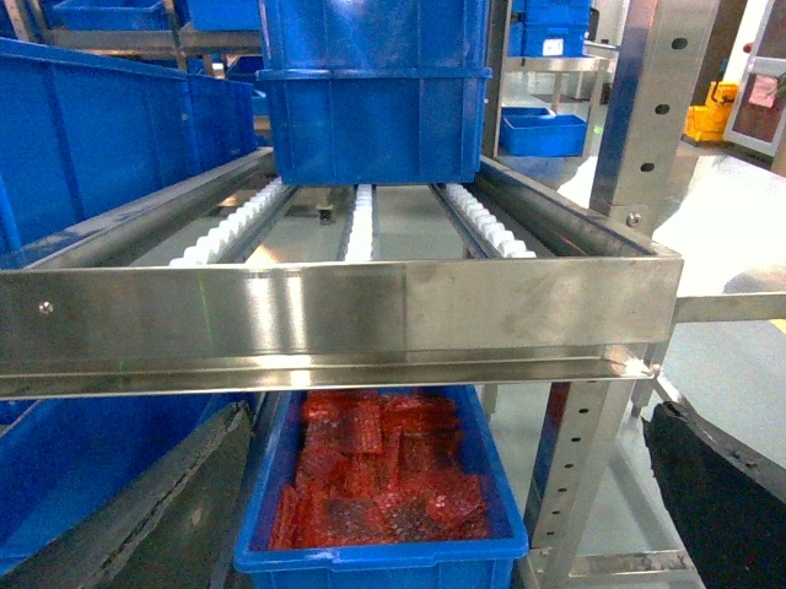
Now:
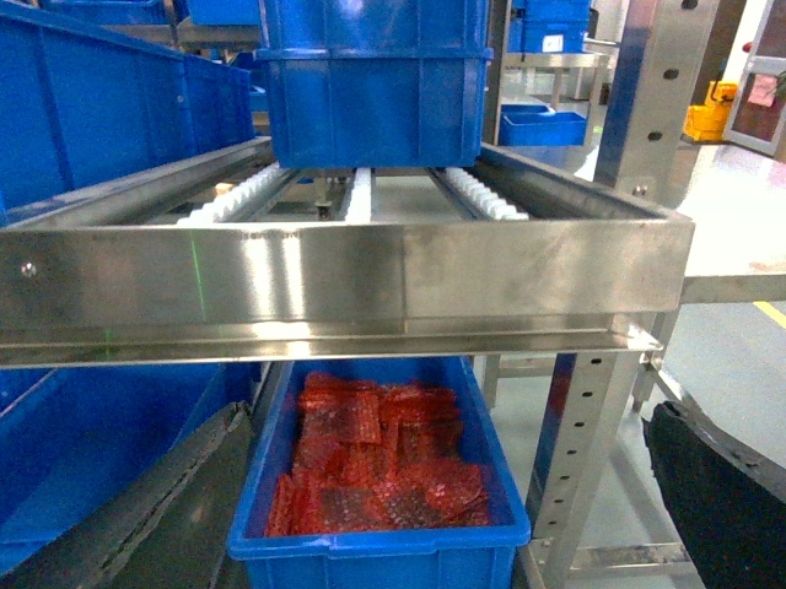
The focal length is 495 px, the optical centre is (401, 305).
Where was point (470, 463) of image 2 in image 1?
[470, 473]
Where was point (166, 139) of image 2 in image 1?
[171, 158]
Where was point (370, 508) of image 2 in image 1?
[372, 519]
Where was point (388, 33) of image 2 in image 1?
[389, 53]
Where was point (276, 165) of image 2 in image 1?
[279, 180]
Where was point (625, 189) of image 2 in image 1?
[619, 218]
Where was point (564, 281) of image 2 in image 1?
[557, 315]
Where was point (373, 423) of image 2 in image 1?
[375, 434]
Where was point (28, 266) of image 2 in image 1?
[46, 305]
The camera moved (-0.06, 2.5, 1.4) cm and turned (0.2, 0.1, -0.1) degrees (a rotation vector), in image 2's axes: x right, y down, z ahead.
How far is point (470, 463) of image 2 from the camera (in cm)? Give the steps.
Same point in image 1: (470, 473)
Lens distortion: small
Without the rotation = (470, 473) rotated by (-0.2, -0.1, 0.1) degrees = (469, 475)
Parallax in y = 475 - 463 = 12 px
Pixels from centre = 475 - 305 = 170 px
Depth = (focal length · move down - pixels from centre · move ahead) / parallax = (495 · 2.5 - 170 · 1.4) / 12 = (1237.5 - 238) / 12 = 999.5 / 12 = 83.3 cm
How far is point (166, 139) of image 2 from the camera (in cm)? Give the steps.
Same point in image 1: (171, 158)
Lens distortion: small
Without the rotation = (171, 158) rotated by (-0.2, -0.1, 0.1) degrees = (170, 159)
Parallax in y = 159 - 139 = 20 px
Pixels from centre = 159 - 305 = -146 px
Depth = (focal length · move down - pixels from centre · move ahead) / parallax = (495 · 2.5 - (-146) · 1.4) / 20 = (1237.5 - (-204.4)) / 20 = 1441.9 / 20 = 72.1 cm
